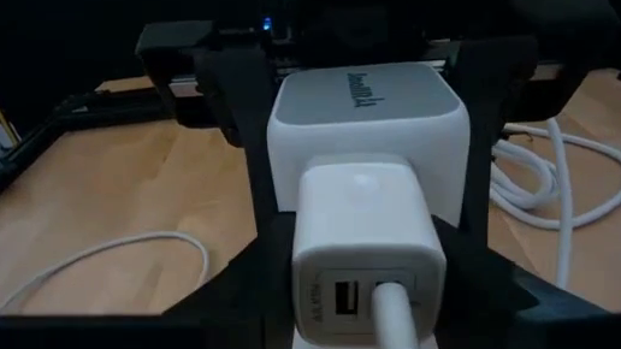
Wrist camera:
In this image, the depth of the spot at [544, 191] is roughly 277 mm.
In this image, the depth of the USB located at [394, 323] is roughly 76 mm.
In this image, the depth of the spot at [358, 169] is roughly 104 mm.
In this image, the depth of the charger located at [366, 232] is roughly 83 mm.
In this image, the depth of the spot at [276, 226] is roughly 96 mm.
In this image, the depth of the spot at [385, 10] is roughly 164 mm.
